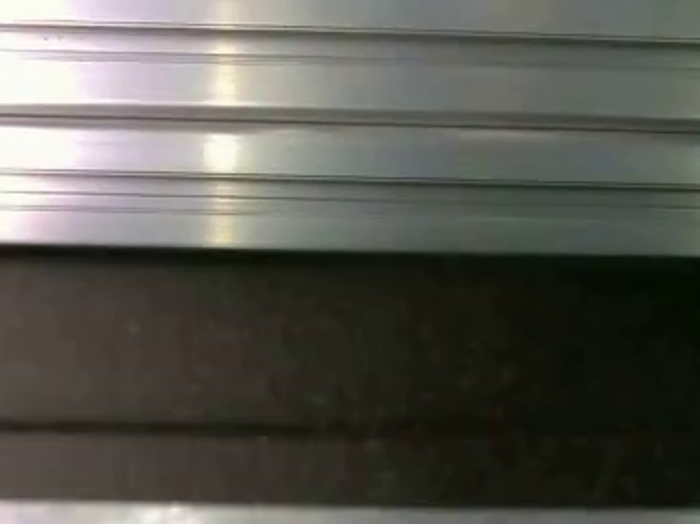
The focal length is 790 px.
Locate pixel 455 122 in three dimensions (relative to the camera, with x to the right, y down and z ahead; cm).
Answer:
(3.2, -4.2, 23.3)

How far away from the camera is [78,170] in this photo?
24.5cm

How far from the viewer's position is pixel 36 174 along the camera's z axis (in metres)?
0.25

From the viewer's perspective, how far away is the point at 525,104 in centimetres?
22.9

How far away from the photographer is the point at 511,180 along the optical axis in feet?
0.76

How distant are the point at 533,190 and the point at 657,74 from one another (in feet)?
0.17

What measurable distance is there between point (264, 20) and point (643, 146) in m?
0.12

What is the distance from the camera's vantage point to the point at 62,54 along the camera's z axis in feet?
0.79

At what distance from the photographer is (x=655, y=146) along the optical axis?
0.23 metres

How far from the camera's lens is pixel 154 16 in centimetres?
22.9

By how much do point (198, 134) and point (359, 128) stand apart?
48 millimetres

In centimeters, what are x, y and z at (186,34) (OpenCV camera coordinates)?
(-4.7, -6.6, 23.2)

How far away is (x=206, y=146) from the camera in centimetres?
24.2

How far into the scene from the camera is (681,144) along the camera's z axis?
0.23m

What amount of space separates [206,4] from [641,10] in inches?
4.96

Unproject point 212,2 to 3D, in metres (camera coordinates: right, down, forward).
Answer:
(-0.039, -0.074, 0.226)

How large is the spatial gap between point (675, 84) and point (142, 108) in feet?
0.53
